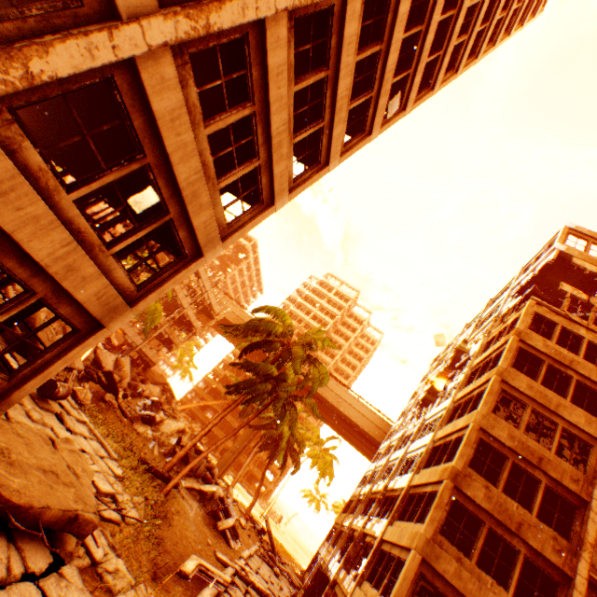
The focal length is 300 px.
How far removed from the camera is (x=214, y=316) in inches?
1587

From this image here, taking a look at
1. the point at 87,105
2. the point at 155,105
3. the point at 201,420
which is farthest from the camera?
the point at 201,420

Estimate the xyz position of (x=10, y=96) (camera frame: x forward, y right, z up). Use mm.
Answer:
(3990, -3847, 2700)

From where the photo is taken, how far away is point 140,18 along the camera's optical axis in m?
4.50

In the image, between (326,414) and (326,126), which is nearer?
(326,126)

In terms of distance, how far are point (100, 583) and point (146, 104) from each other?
8.21 meters

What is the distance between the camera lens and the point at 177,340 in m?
36.0

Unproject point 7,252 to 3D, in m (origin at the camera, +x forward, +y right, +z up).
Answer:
(4.90, -4.77, 0.76)

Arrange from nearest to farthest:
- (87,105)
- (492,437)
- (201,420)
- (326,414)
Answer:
(87,105) < (492,437) < (326,414) < (201,420)

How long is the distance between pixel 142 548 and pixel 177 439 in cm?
1371

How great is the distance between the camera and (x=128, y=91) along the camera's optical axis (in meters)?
5.00

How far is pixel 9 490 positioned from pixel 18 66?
223 inches

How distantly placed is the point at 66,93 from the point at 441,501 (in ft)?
54.8

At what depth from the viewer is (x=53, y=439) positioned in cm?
652

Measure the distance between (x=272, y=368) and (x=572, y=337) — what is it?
18.1 meters

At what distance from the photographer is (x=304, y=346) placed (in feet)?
63.2

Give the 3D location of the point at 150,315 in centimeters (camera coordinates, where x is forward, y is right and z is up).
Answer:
(2023, -1002, -117)

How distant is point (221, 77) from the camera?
6.24m

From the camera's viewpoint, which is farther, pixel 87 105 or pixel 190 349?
pixel 190 349

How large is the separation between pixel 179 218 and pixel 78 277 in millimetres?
2496

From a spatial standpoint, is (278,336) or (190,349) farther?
(190,349)

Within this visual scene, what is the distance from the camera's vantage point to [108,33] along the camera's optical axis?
4.26 m

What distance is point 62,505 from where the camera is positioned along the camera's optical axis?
491 centimetres
